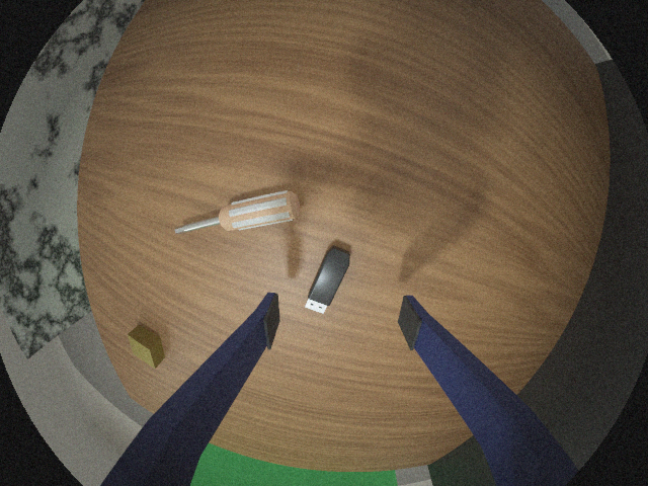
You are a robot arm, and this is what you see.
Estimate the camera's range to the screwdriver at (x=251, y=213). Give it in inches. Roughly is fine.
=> 5 in
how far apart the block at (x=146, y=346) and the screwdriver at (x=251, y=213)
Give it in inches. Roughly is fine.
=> 8 in
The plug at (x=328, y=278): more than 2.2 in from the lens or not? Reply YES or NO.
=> YES
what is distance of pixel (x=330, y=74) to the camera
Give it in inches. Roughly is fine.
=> 4 in
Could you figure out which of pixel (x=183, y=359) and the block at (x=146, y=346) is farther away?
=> pixel (x=183, y=359)
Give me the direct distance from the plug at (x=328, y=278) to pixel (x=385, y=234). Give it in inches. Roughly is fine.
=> 2 in
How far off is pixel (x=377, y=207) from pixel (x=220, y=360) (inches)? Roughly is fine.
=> 5 in
